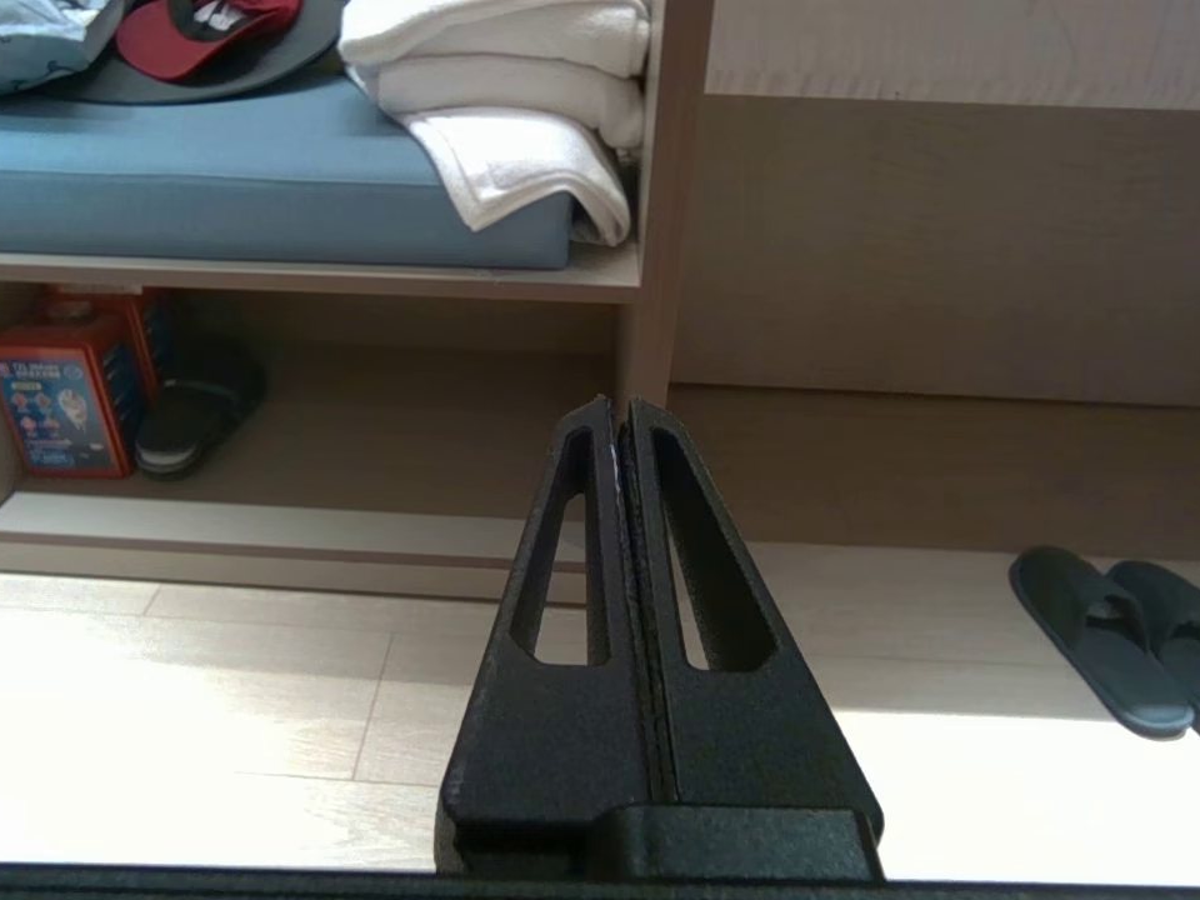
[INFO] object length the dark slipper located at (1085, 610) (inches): 10.5
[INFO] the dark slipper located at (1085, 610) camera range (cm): 95.7
